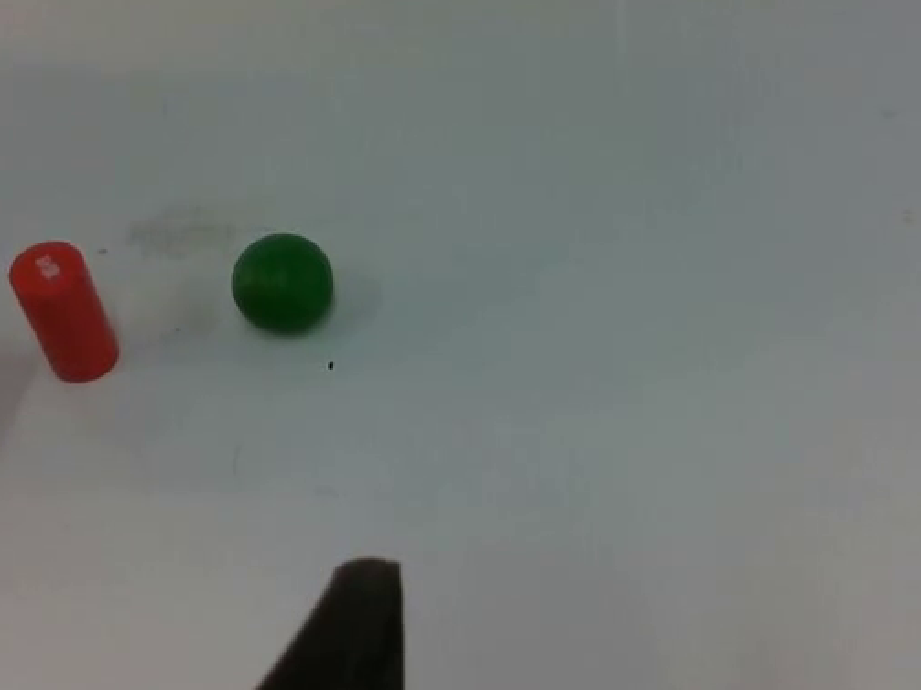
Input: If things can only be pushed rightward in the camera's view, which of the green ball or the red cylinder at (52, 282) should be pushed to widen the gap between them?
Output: the green ball
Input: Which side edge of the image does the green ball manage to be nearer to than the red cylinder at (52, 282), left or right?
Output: right
